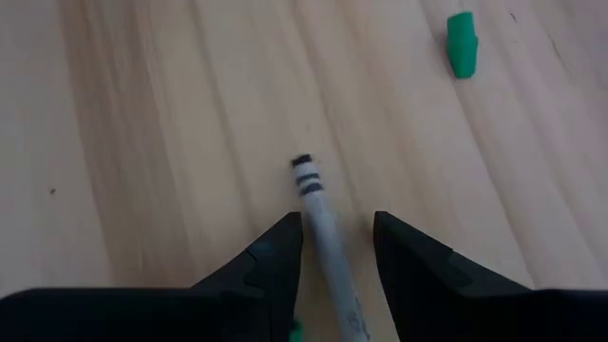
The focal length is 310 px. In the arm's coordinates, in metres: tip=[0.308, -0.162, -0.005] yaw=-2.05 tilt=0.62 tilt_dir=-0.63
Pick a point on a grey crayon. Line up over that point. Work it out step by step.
Grey crayon: pixel (318, 214)
Spot straight below the gripper: (337, 225)
Error right in the image ≈ -0.006 m
Error up in the image ≈ 0.003 m
Image right, in the arm's axes = (cos(yaw), sin(yaw)) = (cos(-2.05), sin(-2.05)) = (-0.461, -0.887)
Image up, in the arm's axes = (-sin(yaw), cos(yaw)) = (0.887, -0.461)
Move = error right · image right + error up · image up = -0.006 · (-0.461, -0.887) + 0.003 · (0.887, -0.461) = (0.005, 0.004) m
Target = tip + move = (0.308, -0.162) + (0.005, 0.004) = (0.313, -0.158) m
Length of the move = √(0.005² + 0.004²) = 0.006 m
Lined up before the move (within 0.02 m)? 0.006 < 0.02, so yes
